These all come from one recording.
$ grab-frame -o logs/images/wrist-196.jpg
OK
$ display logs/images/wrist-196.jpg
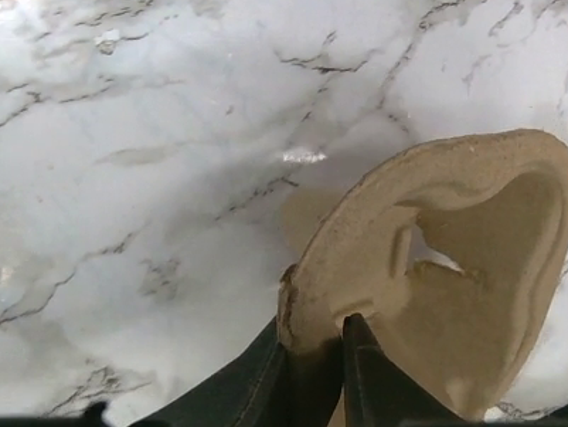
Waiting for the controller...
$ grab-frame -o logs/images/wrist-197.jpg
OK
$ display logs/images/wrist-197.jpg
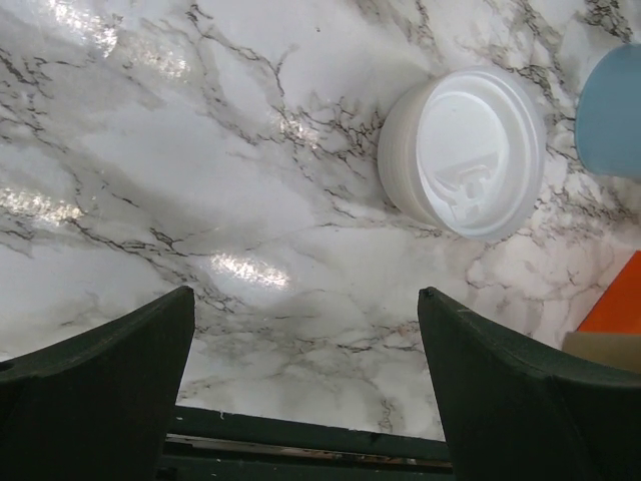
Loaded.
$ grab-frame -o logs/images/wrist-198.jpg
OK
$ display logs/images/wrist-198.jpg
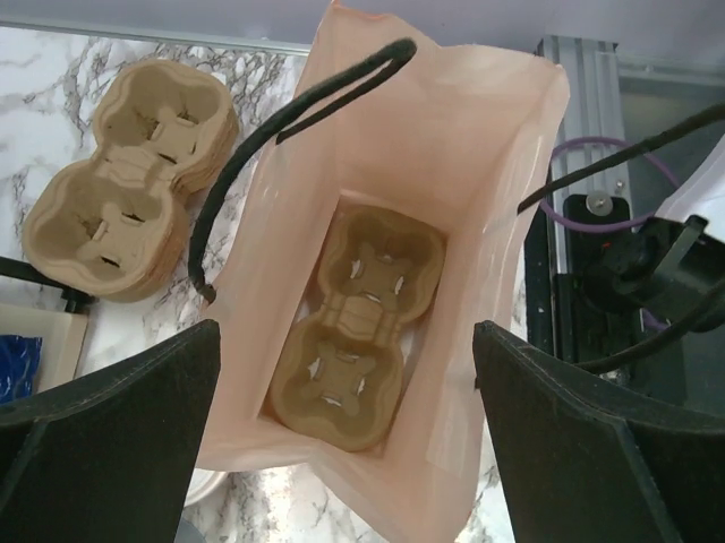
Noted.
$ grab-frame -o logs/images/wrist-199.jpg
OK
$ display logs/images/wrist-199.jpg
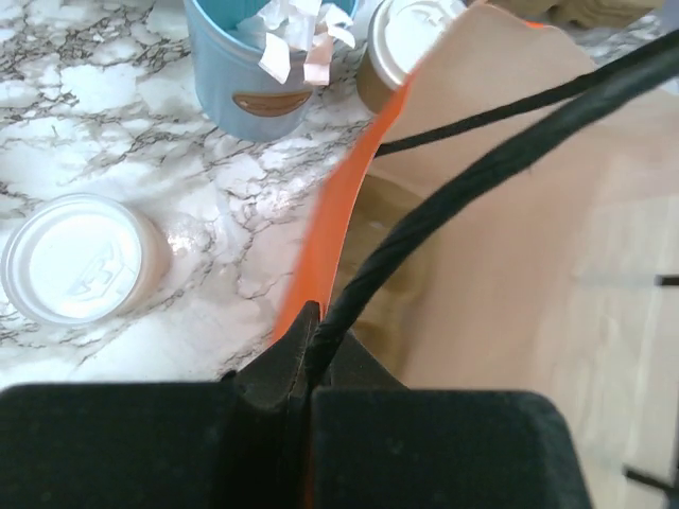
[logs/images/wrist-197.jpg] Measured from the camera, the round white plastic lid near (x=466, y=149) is 22.3 centimetres away.
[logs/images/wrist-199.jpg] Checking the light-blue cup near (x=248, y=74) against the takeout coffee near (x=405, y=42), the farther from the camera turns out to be the takeout coffee.
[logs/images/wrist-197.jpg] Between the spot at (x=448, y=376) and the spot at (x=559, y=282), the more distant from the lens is the spot at (x=559, y=282).
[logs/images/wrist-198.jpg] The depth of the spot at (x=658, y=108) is 52.0 centimetres.
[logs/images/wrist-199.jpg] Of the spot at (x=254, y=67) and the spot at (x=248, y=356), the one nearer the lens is the spot at (x=254, y=67).
